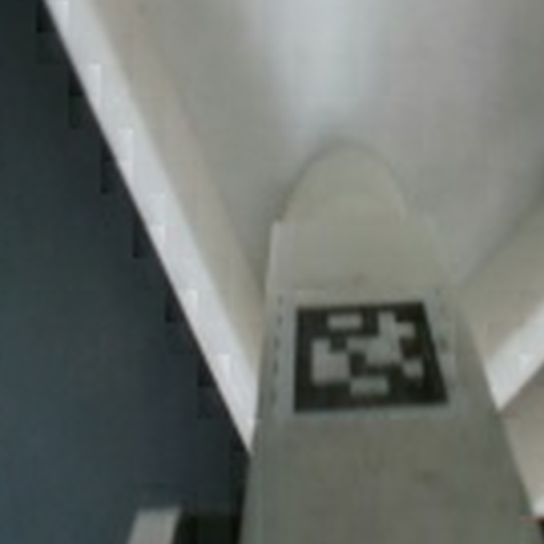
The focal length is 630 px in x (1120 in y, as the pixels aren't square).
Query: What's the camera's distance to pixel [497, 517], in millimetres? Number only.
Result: 62
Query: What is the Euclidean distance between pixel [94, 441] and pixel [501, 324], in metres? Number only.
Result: 0.099
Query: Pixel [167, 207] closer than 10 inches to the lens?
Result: Yep
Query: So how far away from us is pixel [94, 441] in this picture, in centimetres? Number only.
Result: 16.4
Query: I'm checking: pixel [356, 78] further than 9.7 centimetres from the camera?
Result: Yep
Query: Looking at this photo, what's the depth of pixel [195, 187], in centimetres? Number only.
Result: 13.4
